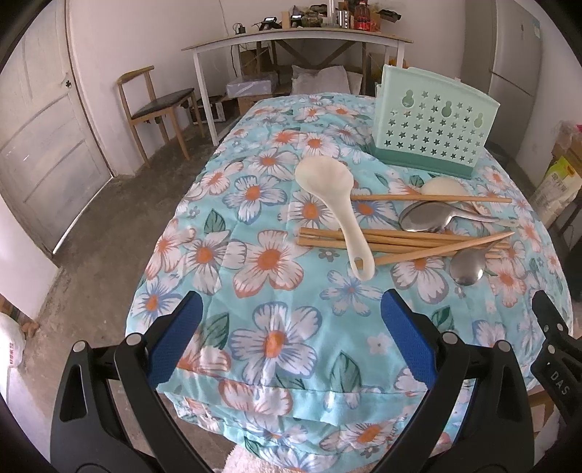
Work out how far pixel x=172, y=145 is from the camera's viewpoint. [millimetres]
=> 1482 mm
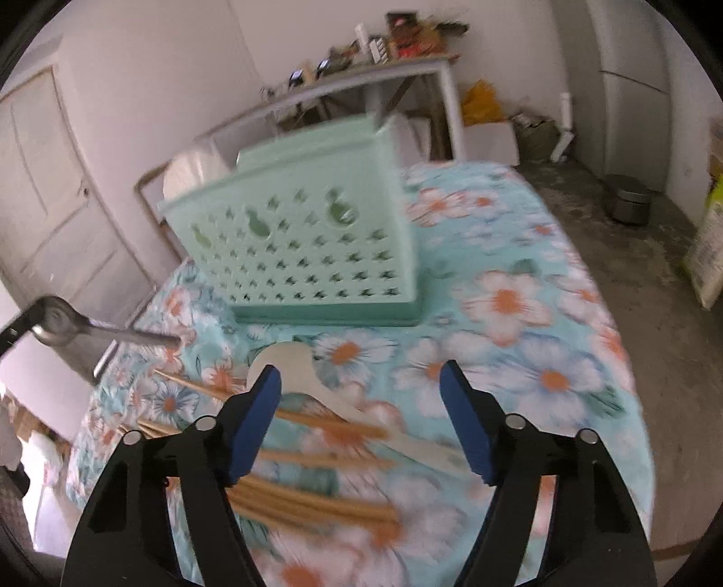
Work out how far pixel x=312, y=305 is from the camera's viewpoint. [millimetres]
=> 218 mm
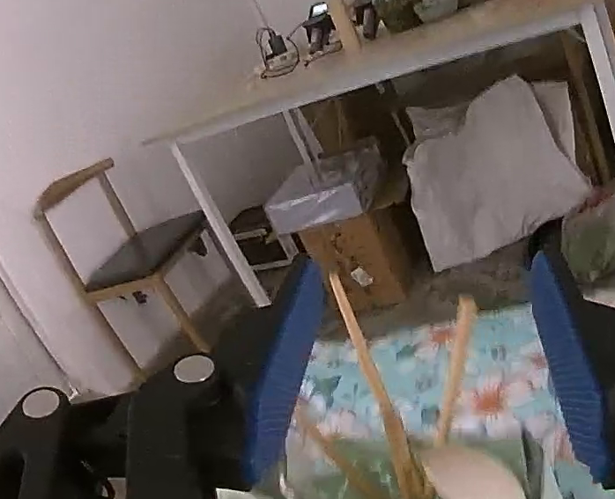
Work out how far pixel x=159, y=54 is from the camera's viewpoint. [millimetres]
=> 2108 mm
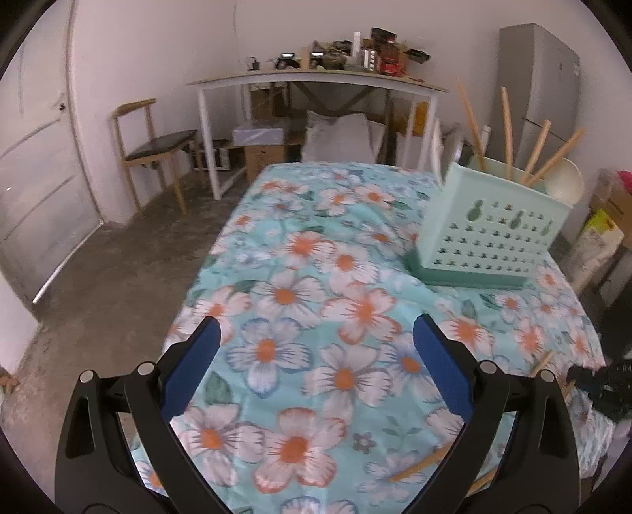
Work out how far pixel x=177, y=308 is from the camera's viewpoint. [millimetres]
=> 763 mm
